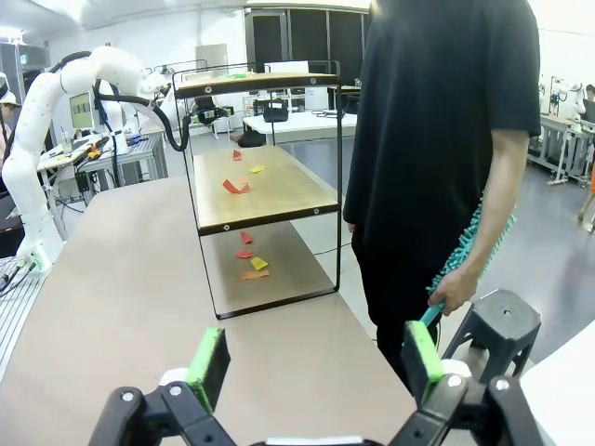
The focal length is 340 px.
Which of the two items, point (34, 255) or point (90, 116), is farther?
point (90, 116)

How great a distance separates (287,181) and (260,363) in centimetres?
30.7

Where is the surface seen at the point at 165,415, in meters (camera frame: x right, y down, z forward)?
(-0.042, 0.059, 0.091)

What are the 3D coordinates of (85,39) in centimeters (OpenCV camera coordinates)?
(-416.9, -378.5, 492.4)

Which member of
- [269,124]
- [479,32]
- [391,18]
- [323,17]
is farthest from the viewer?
[323,17]

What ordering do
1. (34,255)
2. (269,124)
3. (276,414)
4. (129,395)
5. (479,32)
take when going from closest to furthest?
(129,395) → (276,414) → (479,32) → (34,255) → (269,124)

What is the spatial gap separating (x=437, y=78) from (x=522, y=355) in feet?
3.451

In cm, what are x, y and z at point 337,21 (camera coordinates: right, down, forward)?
(77.2, -389.0, 538.2)

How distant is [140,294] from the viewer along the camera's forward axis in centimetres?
57.1

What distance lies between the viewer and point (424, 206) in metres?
0.638

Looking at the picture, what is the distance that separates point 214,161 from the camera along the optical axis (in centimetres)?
72.3

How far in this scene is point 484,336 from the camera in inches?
38.71

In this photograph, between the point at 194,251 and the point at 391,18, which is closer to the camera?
the point at 391,18

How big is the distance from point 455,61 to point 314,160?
11.391 feet

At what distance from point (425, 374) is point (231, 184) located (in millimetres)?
480

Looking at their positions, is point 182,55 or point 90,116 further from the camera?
point 182,55

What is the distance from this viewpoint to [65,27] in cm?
462.5

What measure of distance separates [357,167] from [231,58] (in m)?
5.885

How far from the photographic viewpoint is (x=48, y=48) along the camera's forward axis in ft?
15.637

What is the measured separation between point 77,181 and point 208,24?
4.646 meters

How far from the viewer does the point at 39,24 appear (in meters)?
4.035

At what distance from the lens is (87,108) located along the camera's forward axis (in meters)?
2.670

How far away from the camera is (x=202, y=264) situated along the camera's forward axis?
2.140ft
